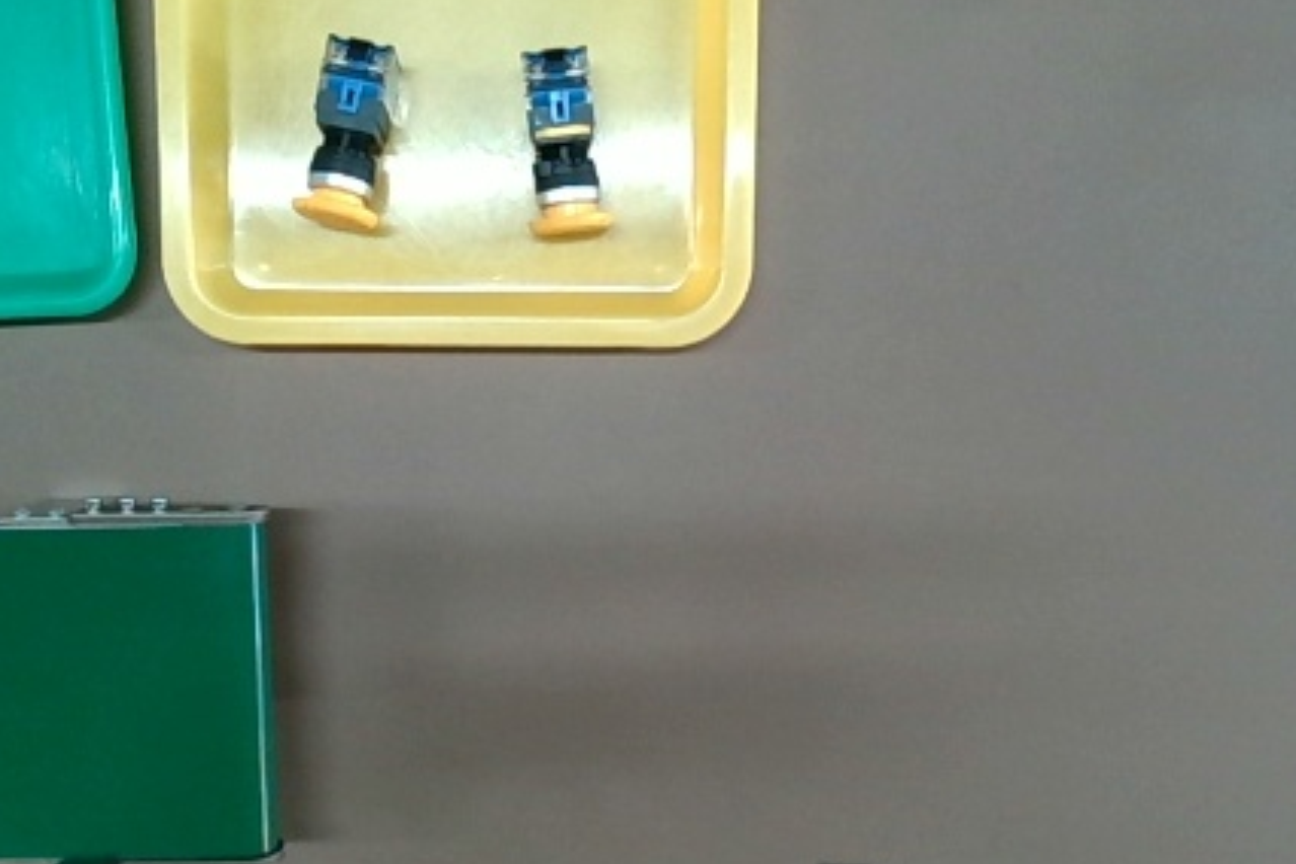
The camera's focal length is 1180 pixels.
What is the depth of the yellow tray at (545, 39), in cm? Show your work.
Real size ~ 26.4 cm
Edges: (156, 39), (756, 39)
Apparent size = 756 - 156 = 600 px
Distance = focal length * real size / apparent size = 1180 * 26.4 / 600 = 51.9 cm
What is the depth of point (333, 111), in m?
0.510
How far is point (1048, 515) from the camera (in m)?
0.569
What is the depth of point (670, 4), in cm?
53.8
